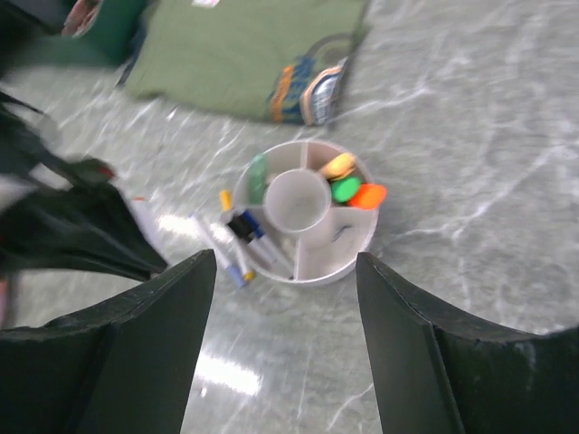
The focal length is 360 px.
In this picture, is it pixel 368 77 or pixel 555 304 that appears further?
pixel 368 77

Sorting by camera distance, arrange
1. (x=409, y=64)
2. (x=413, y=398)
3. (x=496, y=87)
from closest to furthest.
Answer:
(x=413, y=398), (x=496, y=87), (x=409, y=64)

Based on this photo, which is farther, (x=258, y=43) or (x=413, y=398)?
(x=258, y=43)

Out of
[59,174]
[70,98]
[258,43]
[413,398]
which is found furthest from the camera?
[70,98]

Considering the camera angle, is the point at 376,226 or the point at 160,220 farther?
the point at 160,220

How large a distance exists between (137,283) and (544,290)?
0.488m

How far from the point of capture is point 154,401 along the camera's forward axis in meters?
0.090

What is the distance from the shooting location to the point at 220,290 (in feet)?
1.465

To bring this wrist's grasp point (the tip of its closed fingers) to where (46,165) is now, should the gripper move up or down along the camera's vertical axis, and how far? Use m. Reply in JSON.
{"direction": "up", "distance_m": 0.048}

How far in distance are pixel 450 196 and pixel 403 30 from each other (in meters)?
0.255

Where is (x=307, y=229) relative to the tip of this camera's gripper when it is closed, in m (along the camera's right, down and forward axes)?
(0.015, -0.006, 0.176)

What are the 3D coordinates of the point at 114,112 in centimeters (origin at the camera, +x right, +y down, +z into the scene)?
(-28.6, -16.1, 55.5)

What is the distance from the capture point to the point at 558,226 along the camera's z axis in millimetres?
398

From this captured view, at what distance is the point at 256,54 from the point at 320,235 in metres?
0.308

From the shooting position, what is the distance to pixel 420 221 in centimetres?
42.7

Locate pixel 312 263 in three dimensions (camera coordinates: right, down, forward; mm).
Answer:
(19, 56, 415)

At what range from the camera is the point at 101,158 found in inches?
21.09

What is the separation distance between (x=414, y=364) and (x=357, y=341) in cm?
34.7

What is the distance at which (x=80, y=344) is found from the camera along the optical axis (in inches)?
2.36

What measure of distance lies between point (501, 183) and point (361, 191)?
0.209 meters

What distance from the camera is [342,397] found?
389 millimetres

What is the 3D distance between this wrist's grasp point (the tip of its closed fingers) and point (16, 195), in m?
0.150

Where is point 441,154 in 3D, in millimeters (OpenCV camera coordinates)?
(183, -76, 444)

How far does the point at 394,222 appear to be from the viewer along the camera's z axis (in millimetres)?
431

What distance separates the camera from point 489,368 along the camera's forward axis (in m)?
0.048

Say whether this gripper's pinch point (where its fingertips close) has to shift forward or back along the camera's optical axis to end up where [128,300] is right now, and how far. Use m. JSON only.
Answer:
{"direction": "back", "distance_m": 0.058}

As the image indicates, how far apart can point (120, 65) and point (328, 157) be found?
0.417 metres
